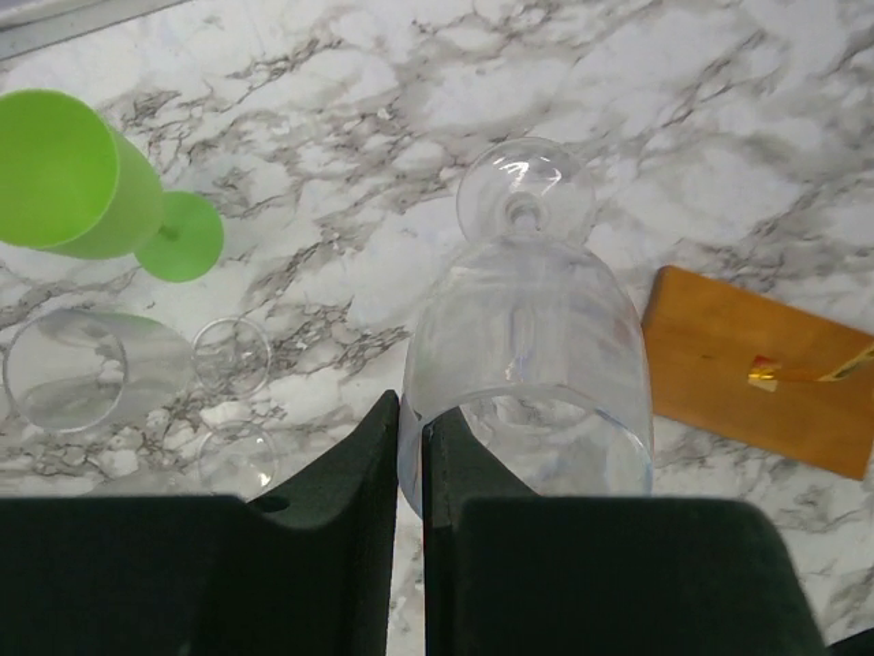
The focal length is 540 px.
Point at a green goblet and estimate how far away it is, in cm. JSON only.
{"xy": [83, 197], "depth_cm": 31.3}
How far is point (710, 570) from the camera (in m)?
0.031
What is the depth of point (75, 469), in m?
0.428
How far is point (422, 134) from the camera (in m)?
0.448
